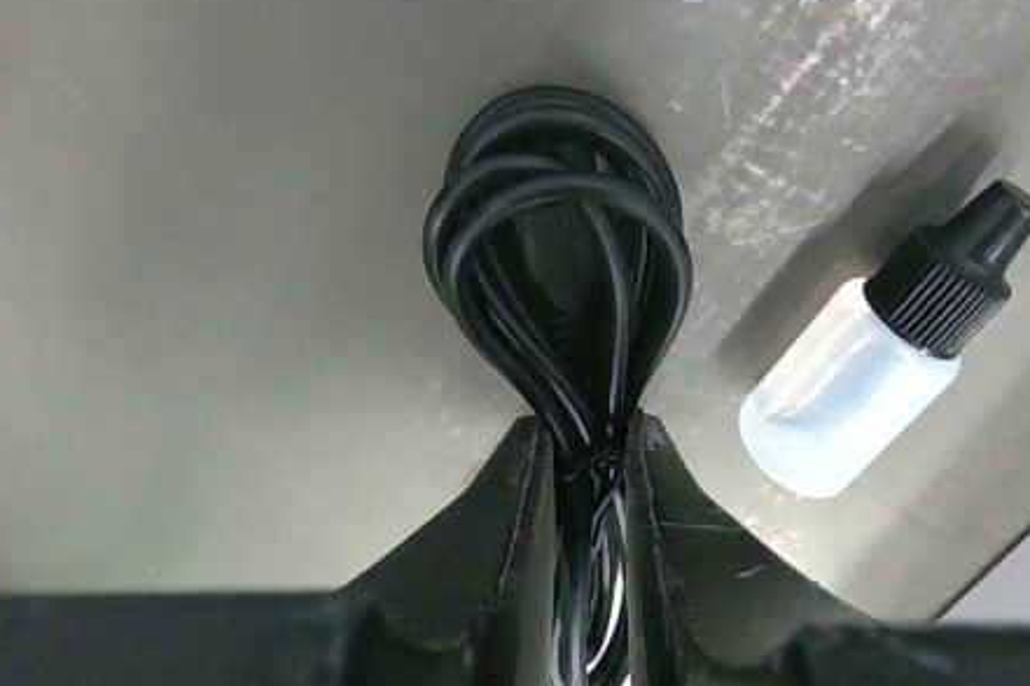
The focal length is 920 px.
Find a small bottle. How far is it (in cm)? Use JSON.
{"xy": [877, 355], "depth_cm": 12.9}
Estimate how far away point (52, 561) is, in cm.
17.7
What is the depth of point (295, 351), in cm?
14.5
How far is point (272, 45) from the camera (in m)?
0.114
